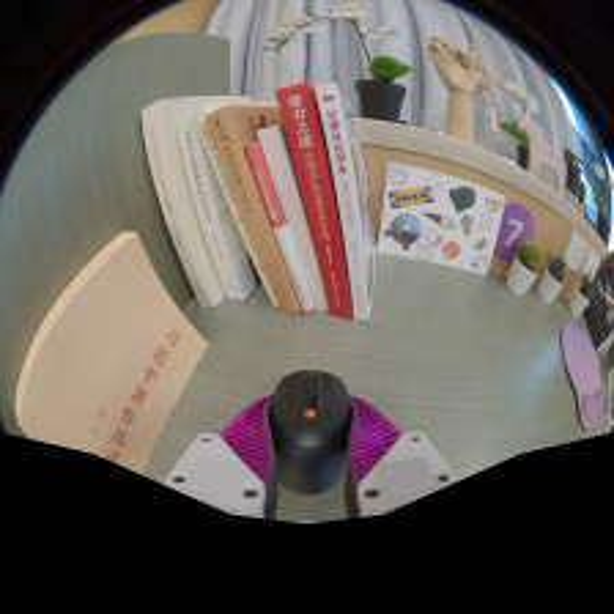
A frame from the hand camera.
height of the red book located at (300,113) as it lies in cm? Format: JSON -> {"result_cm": 22.6}
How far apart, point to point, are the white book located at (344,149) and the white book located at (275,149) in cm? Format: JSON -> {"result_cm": 5.6}
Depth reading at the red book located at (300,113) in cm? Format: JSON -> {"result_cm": 13.6}
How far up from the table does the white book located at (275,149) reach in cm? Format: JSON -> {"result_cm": 19.7}
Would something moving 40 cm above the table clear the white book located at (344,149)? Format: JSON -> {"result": true}
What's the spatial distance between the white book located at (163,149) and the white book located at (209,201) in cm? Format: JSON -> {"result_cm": 7.9}
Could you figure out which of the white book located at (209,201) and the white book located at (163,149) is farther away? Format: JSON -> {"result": "white book located at (209,201)"}
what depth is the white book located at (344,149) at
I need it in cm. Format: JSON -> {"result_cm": 15.1}
